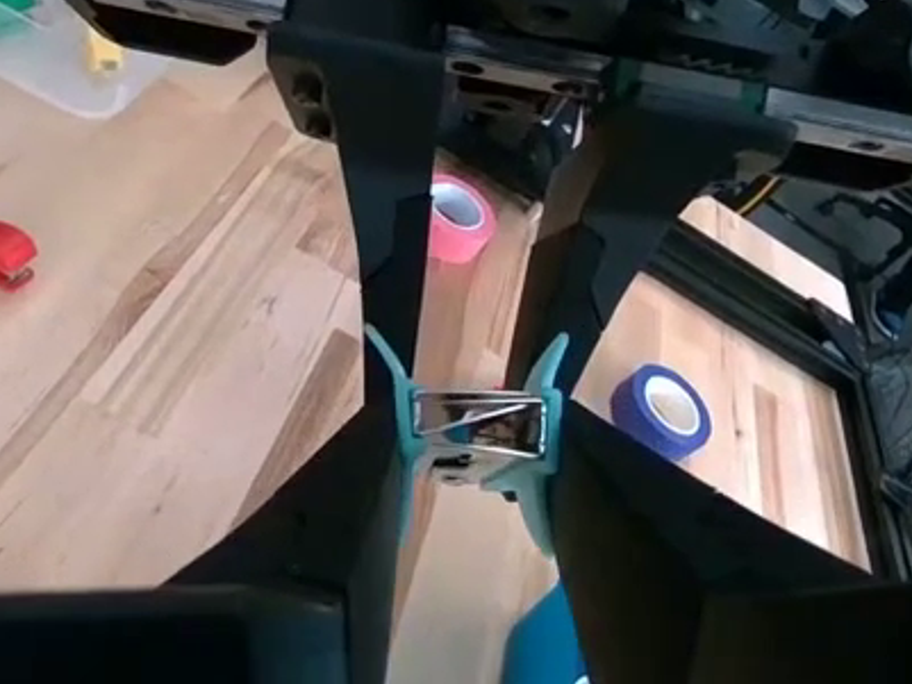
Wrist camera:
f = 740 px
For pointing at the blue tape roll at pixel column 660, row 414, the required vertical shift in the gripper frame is down.
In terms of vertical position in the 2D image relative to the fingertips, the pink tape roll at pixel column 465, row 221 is further up.
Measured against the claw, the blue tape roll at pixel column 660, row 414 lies right.
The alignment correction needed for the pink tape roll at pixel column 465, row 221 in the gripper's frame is 25 mm right and 69 mm down.
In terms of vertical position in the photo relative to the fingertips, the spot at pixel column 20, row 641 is further down.
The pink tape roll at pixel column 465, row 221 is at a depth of 514 mm.
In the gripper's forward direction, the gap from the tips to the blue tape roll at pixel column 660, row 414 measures 325 mm.
